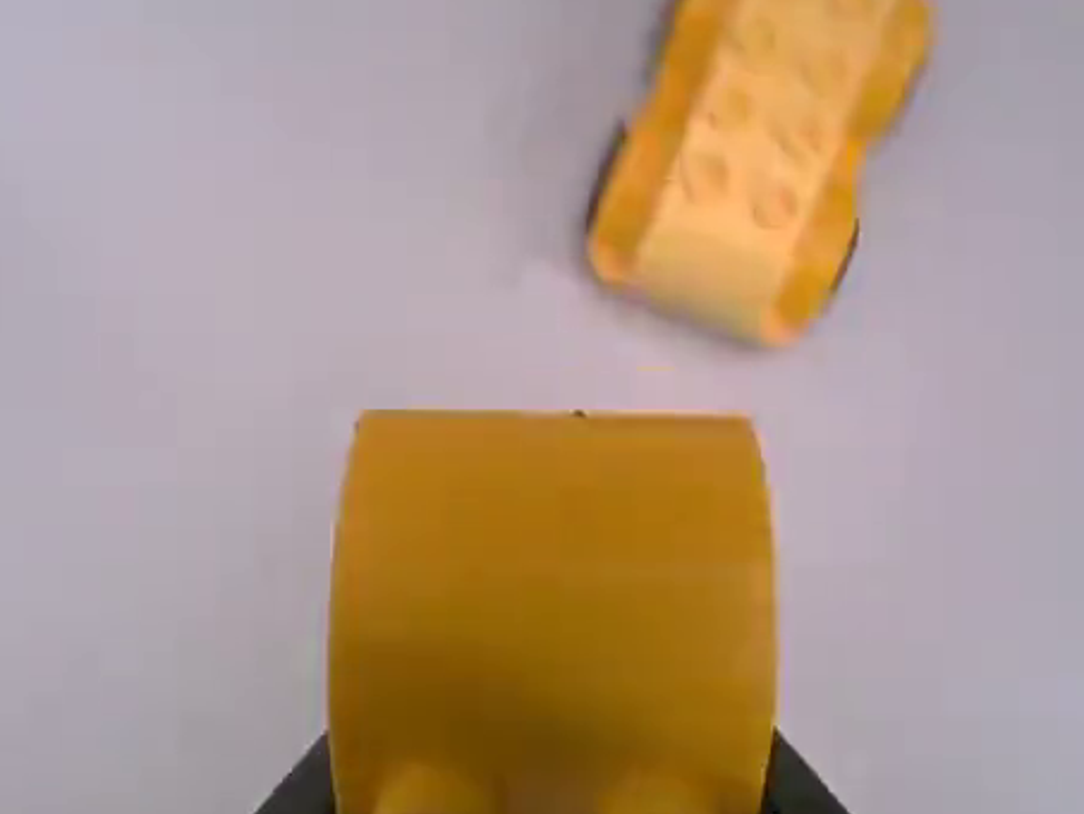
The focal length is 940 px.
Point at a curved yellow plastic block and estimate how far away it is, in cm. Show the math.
Position in the image: (556, 602)
Endpoints: (331, 699), (774, 699)
Span in the image = 774 - 331 = 443 px
Actual span ~ 3.3 cm
Distance = focal length * actual span / span in the image = 940 * 3.3 / 443 = 7.0 cm
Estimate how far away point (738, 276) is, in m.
0.20
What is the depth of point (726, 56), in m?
0.20
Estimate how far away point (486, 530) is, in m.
0.07
